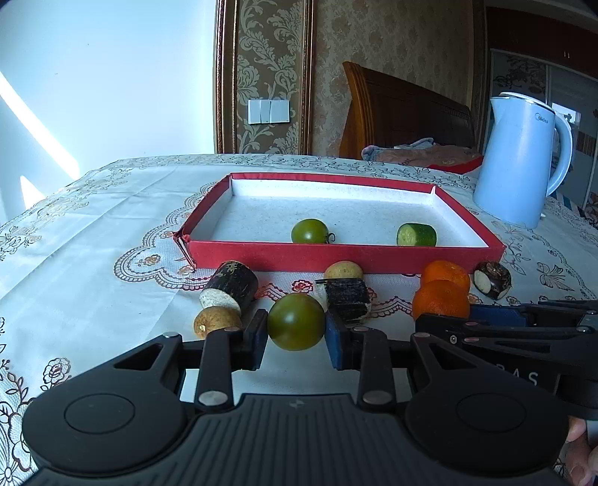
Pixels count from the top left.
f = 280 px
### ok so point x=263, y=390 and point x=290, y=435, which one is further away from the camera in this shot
point x=263, y=390

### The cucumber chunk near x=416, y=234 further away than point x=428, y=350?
yep

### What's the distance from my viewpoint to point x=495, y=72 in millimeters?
2298 mm

